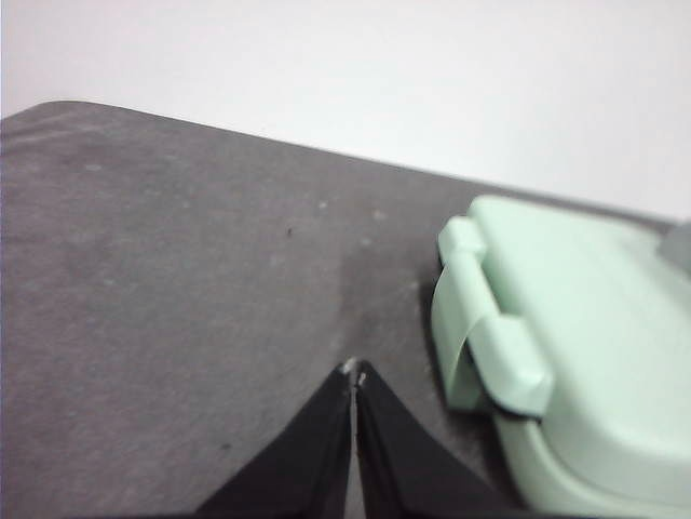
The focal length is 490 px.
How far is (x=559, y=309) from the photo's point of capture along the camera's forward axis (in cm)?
26.7

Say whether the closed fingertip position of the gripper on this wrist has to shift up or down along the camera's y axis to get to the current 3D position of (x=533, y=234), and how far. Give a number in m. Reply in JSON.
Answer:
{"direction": "up", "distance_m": 0.048}

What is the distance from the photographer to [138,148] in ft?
1.87

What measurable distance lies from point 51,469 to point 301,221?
1.031 ft

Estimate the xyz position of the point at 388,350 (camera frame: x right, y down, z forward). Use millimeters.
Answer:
(25, 65, 349)

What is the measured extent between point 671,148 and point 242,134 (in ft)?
2.04

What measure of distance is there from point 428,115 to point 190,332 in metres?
0.50

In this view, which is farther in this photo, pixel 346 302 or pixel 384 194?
pixel 384 194

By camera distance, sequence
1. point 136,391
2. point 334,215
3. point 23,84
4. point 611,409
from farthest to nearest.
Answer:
point 23,84, point 334,215, point 136,391, point 611,409

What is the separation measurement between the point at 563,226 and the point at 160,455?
0.31 meters

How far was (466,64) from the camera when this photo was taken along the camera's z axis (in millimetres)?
661

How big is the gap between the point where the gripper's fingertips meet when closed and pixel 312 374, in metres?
0.20

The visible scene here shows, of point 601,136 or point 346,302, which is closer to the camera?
point 346,302

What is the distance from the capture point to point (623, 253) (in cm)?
35.5

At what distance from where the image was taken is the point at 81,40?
2.094ft

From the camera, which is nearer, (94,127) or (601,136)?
(94,127)

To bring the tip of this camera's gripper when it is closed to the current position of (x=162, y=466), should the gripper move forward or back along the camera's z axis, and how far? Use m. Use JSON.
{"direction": "forward", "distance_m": 0.115}

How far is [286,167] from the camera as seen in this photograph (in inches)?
24.30

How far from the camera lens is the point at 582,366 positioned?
9.03 inches

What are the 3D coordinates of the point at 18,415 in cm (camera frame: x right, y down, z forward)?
(-16.7, 7.8, 24.5)

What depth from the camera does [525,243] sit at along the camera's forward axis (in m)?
0.33

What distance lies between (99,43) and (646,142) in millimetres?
766

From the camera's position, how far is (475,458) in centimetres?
28.2

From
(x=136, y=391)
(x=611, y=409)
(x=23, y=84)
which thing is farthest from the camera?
(x=23, y=84)

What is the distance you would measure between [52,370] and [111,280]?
0.09 meters

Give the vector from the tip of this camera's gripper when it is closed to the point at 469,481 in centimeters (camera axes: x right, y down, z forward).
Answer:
(1.6, 0.3, -5.1)

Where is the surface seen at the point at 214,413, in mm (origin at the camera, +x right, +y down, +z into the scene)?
(-77, 85, 271)
